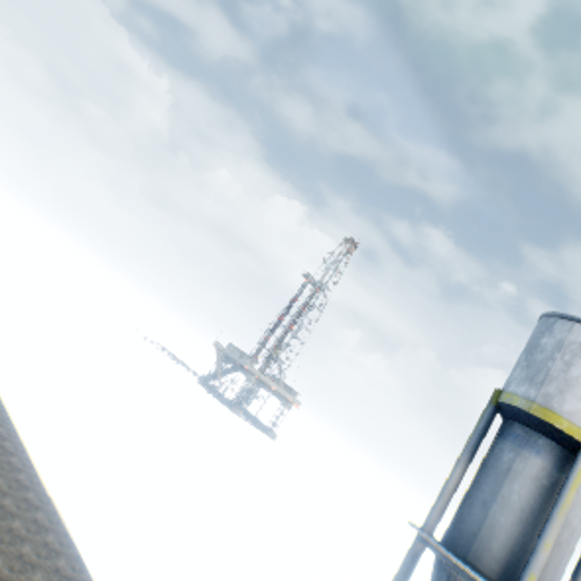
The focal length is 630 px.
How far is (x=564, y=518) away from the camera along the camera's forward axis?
17.5 metres

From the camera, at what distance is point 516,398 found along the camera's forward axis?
19258 mm

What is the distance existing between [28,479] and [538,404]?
1470 centimetres

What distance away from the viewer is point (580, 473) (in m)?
17.6

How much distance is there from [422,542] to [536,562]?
336 cm

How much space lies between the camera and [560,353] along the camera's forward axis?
62.2ft

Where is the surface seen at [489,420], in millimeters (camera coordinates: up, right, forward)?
(-3738, 6232, 20078)

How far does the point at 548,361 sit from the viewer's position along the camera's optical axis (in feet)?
62.6

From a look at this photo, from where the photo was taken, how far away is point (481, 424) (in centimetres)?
2009

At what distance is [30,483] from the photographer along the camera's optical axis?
1970 cm

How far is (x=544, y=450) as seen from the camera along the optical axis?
18.5 metres

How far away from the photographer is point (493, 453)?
64.3ft

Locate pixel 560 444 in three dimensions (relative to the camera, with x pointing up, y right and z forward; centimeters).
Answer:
(-409, 771, 1840)

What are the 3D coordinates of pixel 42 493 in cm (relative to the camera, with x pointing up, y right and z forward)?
(-532, -678, 1963)
